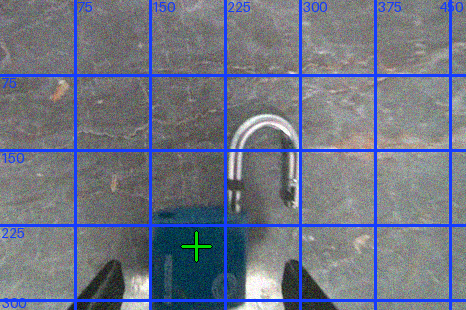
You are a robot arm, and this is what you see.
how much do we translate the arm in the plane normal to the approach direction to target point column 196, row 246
Left by 1mm, up by 10mm
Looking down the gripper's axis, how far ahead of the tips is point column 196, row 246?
5mm
